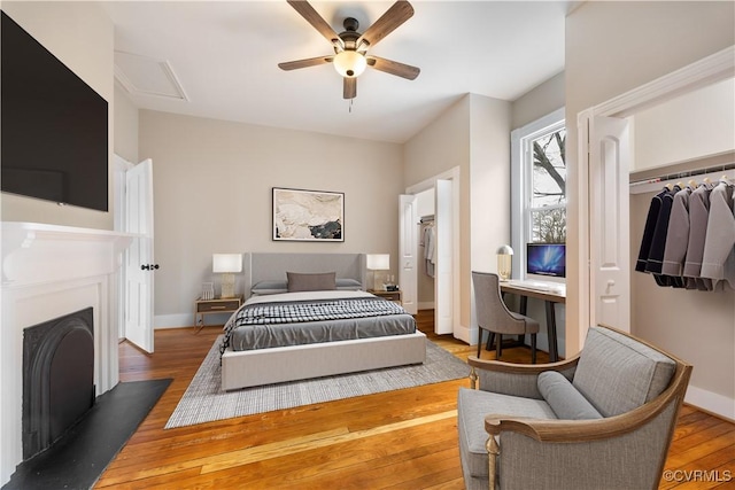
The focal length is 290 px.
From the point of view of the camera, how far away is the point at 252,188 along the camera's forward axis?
460 centimetres

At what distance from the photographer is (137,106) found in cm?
400

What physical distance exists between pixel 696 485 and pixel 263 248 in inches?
187

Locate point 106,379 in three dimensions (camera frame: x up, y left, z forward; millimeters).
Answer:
(-1078, 2096, 2334)

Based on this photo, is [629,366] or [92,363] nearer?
[629,366]

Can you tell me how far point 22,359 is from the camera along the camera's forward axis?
1546 mm

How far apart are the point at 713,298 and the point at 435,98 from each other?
3.28 metres

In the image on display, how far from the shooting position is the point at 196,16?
242 centimetres

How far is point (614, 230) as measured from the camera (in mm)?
2164

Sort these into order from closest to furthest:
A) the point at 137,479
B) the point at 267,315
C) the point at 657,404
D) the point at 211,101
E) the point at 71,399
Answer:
the point at 657,404 → the point at 137,479 → the point at 71,399 → the point at 267,315 → the point at 211,101

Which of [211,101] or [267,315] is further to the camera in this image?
[211,101]

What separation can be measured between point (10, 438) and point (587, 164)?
391 centimetres

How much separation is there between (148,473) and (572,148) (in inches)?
141

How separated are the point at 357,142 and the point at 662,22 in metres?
3.95

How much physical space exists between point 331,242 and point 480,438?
13.4 ft

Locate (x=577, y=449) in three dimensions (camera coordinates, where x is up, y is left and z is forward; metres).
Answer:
(-0.69, -0.71, 0.98)

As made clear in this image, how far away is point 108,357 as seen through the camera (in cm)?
237

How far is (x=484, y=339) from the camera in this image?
3760 millimetres

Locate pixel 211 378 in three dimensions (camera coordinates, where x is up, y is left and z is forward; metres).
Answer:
(-1.21, 1.41, 2.63)

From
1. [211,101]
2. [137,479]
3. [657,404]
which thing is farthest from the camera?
[211,101]

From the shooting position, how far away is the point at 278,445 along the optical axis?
1.75m

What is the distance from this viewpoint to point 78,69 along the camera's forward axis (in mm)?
2033

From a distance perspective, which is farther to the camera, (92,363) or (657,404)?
(92,363)
